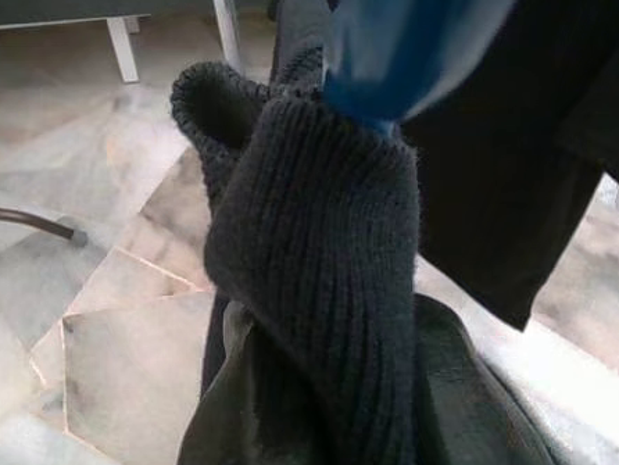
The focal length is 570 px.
Depth estimate for the point at (571, 193), please. In centimetres, please.

58.0 centimetres

Between the point at (597, 279) and the point at (104, 392), which is nearer the lens?

the point at (104, 392)

how far away is the point at (349, 300) from the camera in this shot
In centimetres, please.

5.9 centimetres

From where this photo was taken, how far away is the point at (407, 250), in centimetres?

6.6 centimetres

I want the depth gap: how far behind the point at (393, 203) is the point at (568, 344), in centimetres?

85.5 centimetres

How far does the point at (104, 392) sit from the point at (571, 193), in centimetres?

69.3 centimetres

Quick check: how far is the point at (407, 250) from the point at (349, 300), in centimetres?

1.1 centimetres

Straight-line distance, the point at (393, 203) to the point at (568, 344), in centimetres?

96.6 centimetres

